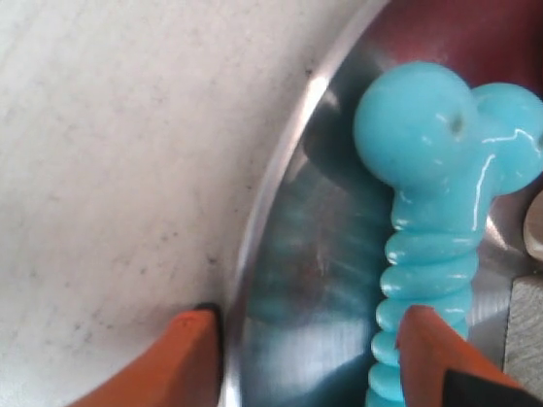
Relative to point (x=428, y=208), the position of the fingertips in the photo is lower.
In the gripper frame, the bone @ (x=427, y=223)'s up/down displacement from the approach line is 1 inch up.
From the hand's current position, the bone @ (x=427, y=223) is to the right.
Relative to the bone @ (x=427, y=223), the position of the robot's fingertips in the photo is lower.
